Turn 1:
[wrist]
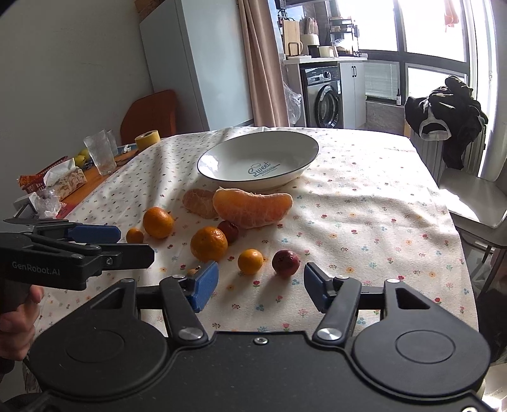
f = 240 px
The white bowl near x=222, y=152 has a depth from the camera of 17.5 inches.
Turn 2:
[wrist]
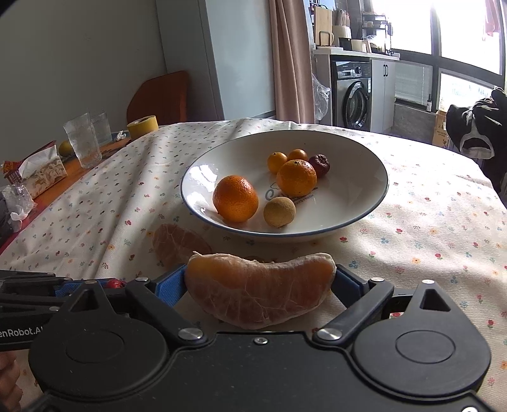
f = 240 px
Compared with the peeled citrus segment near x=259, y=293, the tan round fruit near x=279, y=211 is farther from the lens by 3.4 inches.
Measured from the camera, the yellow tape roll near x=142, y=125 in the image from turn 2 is 19.8 inches away.
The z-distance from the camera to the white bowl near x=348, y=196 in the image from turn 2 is 8.8 inches.
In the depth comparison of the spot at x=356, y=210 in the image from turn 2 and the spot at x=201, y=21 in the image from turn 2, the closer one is the spot at x=356, y=210 in the image from turn 2.
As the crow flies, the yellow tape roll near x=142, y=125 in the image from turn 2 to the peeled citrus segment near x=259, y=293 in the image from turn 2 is 21.5 inches.
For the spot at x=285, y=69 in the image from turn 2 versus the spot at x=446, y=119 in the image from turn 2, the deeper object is the spot at x=285, y=69 in the image from turn 2.
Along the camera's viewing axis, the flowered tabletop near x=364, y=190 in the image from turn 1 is 12.3 inches out.
